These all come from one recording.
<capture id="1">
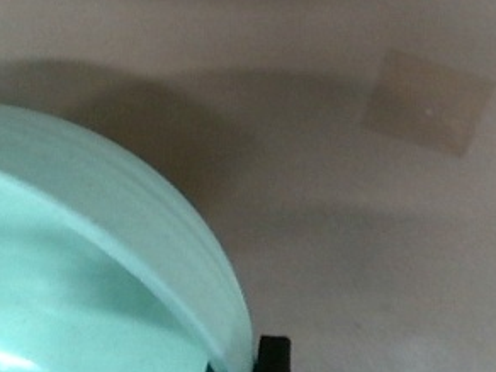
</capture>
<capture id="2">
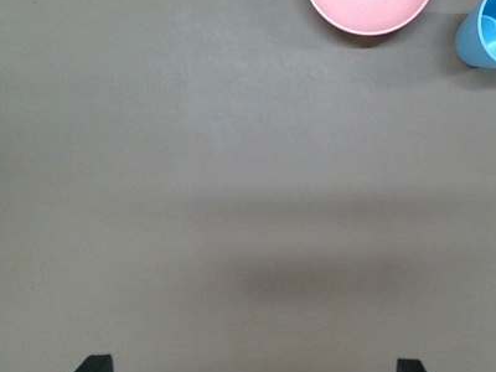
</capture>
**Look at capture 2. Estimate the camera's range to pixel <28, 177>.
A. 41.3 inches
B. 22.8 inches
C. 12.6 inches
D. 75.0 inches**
B.

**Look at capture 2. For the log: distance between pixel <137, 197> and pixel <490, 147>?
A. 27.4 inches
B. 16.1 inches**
B.

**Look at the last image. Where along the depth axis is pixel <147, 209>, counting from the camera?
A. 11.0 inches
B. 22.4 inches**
B.

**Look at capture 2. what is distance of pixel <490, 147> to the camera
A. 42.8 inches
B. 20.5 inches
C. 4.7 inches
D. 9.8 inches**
B.

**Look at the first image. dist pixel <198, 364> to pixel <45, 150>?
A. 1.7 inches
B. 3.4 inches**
B.

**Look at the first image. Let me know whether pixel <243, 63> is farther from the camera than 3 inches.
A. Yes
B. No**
A.

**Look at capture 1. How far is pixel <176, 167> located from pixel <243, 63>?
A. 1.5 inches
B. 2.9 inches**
A.

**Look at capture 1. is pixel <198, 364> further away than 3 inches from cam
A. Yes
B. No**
A.

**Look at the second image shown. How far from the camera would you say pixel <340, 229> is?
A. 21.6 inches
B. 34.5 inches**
A.

